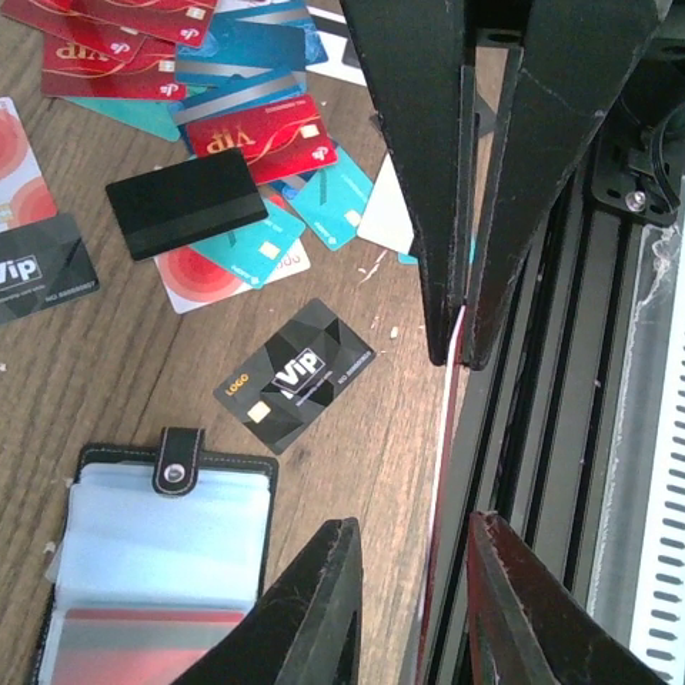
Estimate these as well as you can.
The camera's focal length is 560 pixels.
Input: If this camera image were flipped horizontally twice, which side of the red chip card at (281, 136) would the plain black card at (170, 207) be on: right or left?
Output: Left
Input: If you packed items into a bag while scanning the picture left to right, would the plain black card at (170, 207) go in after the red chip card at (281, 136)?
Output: No
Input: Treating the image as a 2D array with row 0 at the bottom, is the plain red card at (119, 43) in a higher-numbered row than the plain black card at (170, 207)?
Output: Yes
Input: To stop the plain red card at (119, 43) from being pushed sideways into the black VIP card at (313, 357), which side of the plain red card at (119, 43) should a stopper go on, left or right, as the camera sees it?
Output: Right
